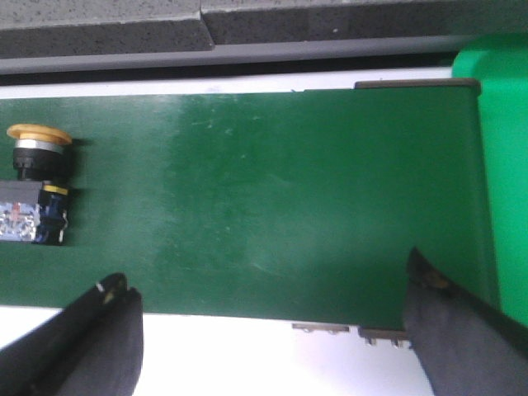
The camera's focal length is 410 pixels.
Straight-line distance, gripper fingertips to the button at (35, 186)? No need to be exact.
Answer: Roughly 201 mm
